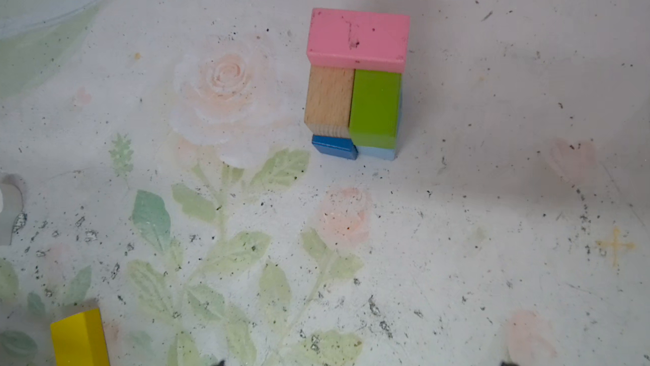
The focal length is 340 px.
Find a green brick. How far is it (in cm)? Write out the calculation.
Position in the image: (377, 92)
Edges: (352, 107), (398, 111)
Size in the image = sqrt((398 - 352)^2 + (111 - 107)^2) = 46 px
Real size: about 2.9 cm
Distance from the camera = focal length * real size / size in the image = 340 * 2.9 / 46 = 21.4 cm
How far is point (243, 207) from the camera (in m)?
0.275
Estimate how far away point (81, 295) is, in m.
0.281
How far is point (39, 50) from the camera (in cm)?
31.2
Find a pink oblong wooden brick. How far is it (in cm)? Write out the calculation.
Position in the image: (353, 40)
Edges: (309, 35), (407, 44)
Size in the image = sqrt((407 - 309)^2 + (44 - 35)^2) = 98 px
Real size: about 5.9 cm
Distance from the camera = focal length * real size / size in the image = 340 * 5.9 / 98 = 20.5 cm
